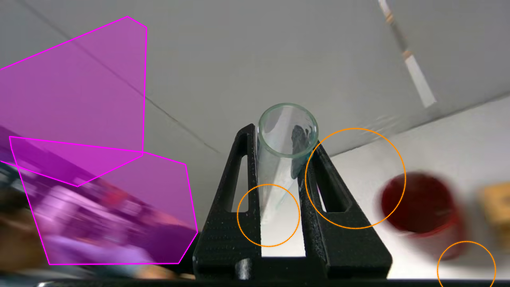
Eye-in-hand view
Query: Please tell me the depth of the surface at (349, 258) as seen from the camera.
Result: 2.6 in
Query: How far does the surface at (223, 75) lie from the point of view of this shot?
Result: 17.2 in
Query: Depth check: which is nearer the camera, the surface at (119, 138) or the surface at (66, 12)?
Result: the surface at (66, 12)
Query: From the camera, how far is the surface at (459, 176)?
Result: 13.9 in
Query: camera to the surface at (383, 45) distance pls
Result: 13.9 in
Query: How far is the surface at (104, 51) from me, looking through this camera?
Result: 17.3 in
